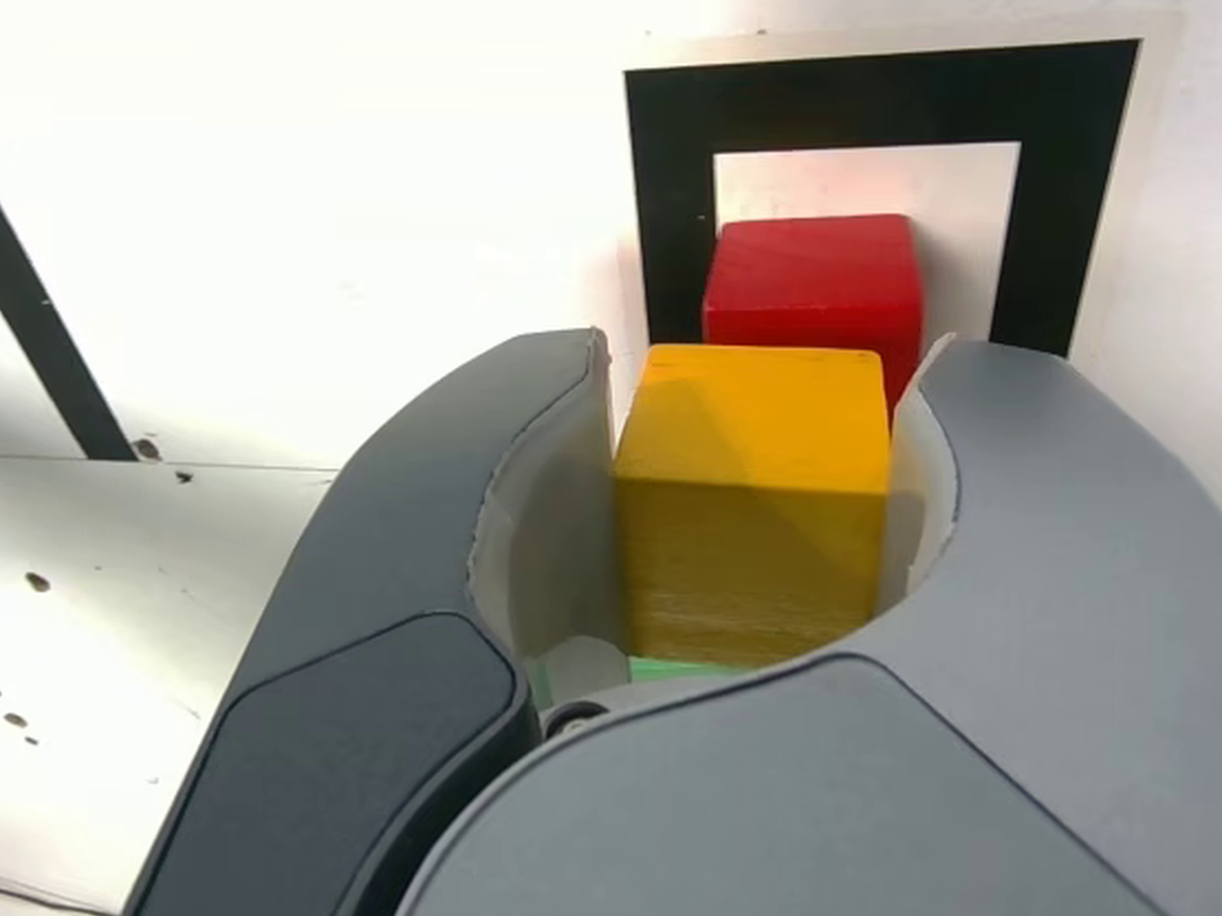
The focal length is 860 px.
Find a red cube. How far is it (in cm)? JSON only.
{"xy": [795, 282], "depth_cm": 16.4}
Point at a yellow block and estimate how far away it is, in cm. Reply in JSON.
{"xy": [736, 553], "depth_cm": 12.2}
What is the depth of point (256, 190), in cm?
20.9
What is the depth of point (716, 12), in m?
0.168
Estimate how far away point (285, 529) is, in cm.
28.0
